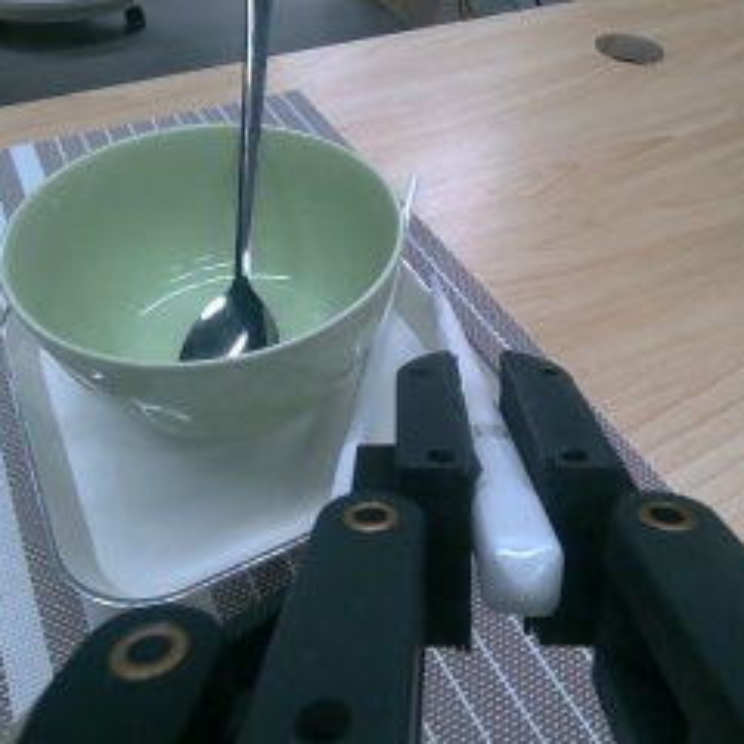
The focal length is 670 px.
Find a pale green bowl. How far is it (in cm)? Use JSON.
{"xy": [116, 252], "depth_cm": 23.8}
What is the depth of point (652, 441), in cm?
24.9
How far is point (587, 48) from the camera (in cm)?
47.2
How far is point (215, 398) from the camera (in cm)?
18.4
